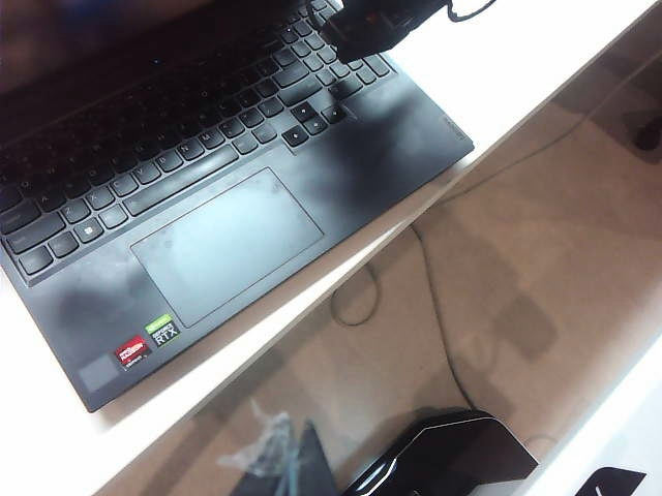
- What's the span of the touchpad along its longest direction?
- 4.6 in.
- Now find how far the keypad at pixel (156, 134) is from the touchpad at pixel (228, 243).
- 4.4 in.
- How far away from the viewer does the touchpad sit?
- 13.8 in.
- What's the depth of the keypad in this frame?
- 14.9 in.
